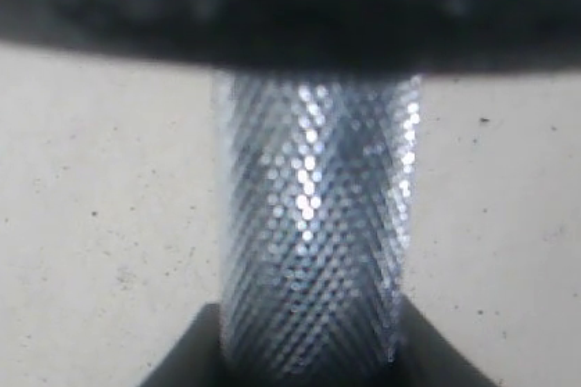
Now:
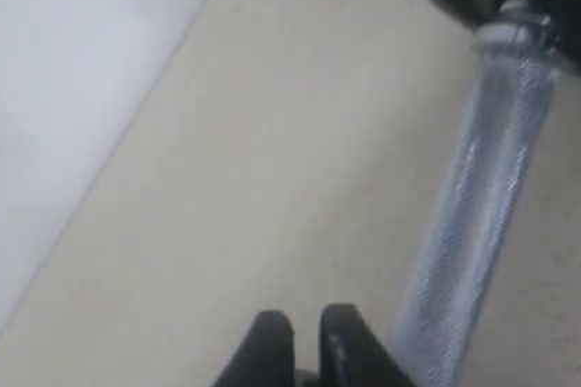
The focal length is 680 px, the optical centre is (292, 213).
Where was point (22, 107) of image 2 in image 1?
out of view
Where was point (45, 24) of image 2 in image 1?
out of view
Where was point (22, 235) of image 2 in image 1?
out of view
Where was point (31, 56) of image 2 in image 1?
out of view
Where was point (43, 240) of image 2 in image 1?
out of view
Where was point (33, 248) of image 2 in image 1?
out of view
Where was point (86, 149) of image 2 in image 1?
out of view
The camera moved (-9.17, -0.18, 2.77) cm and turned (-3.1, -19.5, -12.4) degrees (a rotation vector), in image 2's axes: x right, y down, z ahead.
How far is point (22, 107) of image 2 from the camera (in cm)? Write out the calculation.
Match in image 1: out of view, so can't triangulate
Depth ≈ 44.3 cm
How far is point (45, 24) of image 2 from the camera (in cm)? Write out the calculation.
Match in image 1: out of view, so can't triangulate
Depth ≈ 42.0 cm
